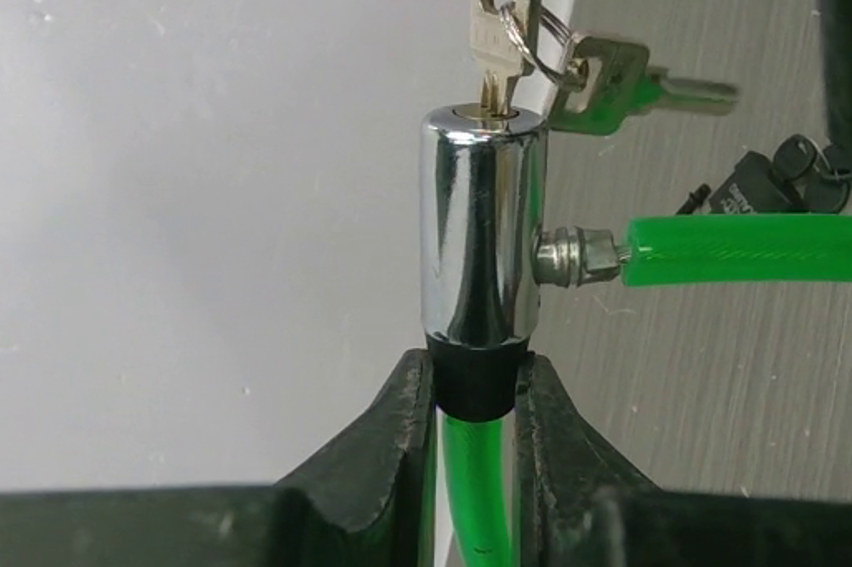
Which side of the thin silver key near (x=627, y=87) needs a block so the chrome cylinder near (x=481, y=153) can't slide sideways into it, right or left, from the camera's view?
Answer: left
For a person facing the camera, which one is on their left, the thin silver key near (x=627, y=87) or the chrome cylinder near (x=481, y=153)?
Answer: the thin silver key
Would an on-camera flash light the small padlock near (x=750, y=191) more strongly than the chrome cylinder near (x=481, y=153)?
Answer: no
To bring the camera into contact with one of the small padlock near (x=750, y=191) or the chrome cylinder near (x=481, y=153), which needs more travel?
Answer: the small padlock
Mirror this picture across its vertical midline: is the small padlock near (x=750, y=191) now left or right of centre?
Answer: left
